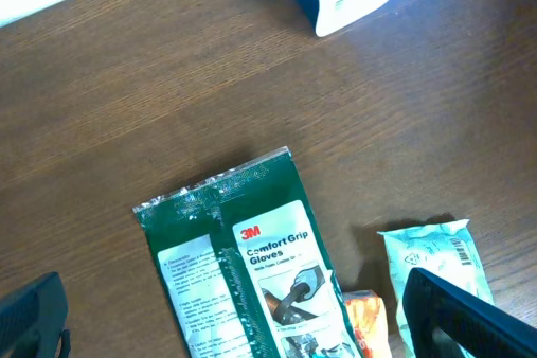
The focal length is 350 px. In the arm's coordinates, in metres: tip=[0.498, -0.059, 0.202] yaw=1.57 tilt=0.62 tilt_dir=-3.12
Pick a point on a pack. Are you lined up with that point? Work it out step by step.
Pack: at (242, 261)
Where the gripper would land if lowered vertically: (239, 248)
Gap right in the image ~ 0.002 m
Gap up in the image ~ -0.010 m
Image right, in the arm's axes = (cos(yaw), sin(yaw)) = (cos(1.57), sin(1.57)) = (0.001, 1.000)
Image up, in the arm's axes = (-sin(yaw), cos(yaw)) = (-1.000, 0.001)
Move = gap right * image right + gap up * image up = 0.002 * (0.001, 1.000) + (-0.010) * (-1.000, 0.001) = (0.010, 0.002) m
New position = tip + move = (0.498, -0.059) + (0.010, 0.002) = (0.508, -0.057) m
Distance to move = sqrt(0.010**2 + 0.002**2) = 0.010 m
Lined up (within 0.02 m)? 0.010 < 0.02, so yes
